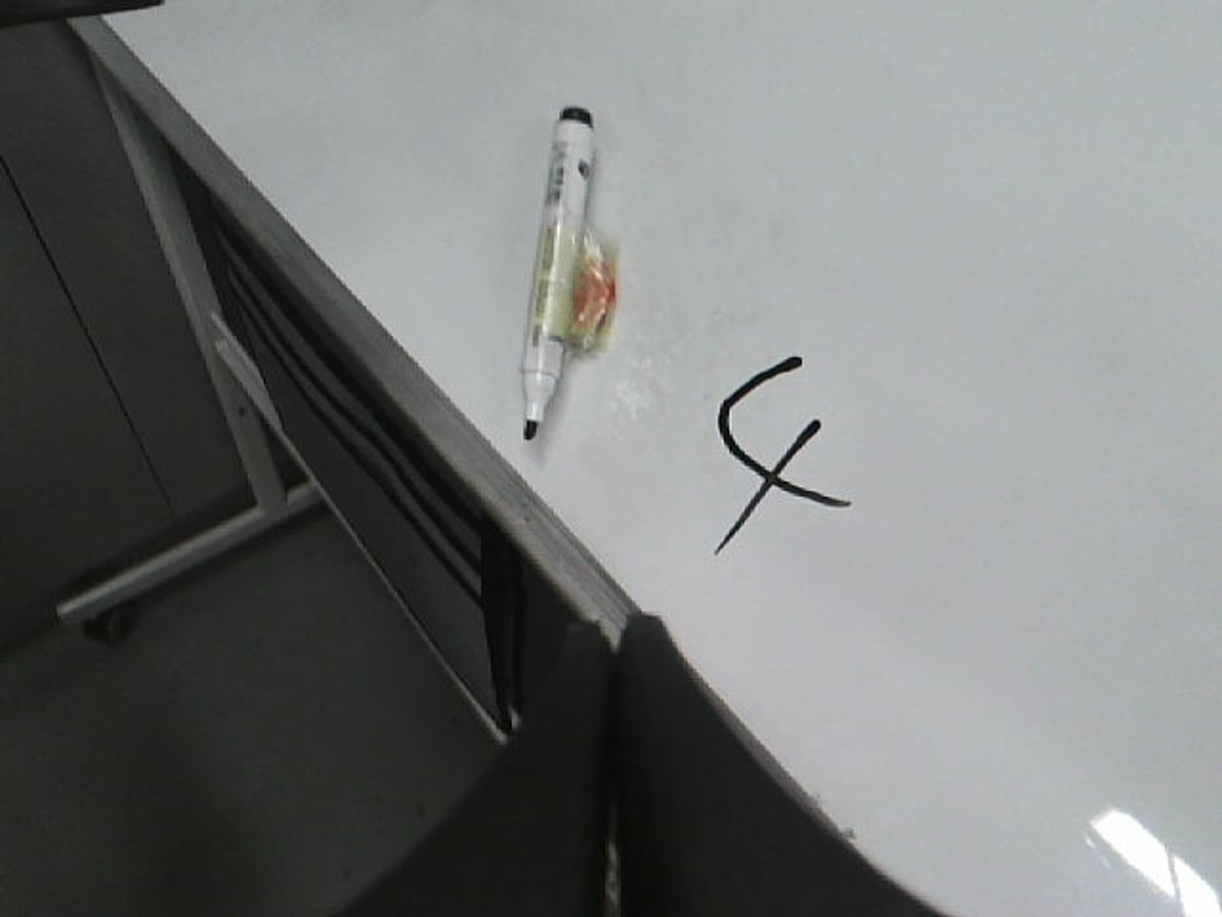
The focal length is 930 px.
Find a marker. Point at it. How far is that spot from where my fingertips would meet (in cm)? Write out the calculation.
Where the fingertips would meet: at (624, 692), depth ≈ 11.7 cm
Marker: at (558, 258), depth ≈ 36.0 cm
Ahead = object depth − fingertip depth = 36.0 − 11.7 = 24.3 cm
Right of the fingertips ≈ -2.4 cm
Down from the fingertips ≈ -10.1 cm
Distance = √(ahead² + right² + down²) = √(24.3² + (-2.4)² + (-10.1)²) = 26.4 cm
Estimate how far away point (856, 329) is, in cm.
32.0
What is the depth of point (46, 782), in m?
1.199
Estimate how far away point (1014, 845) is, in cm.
26.8
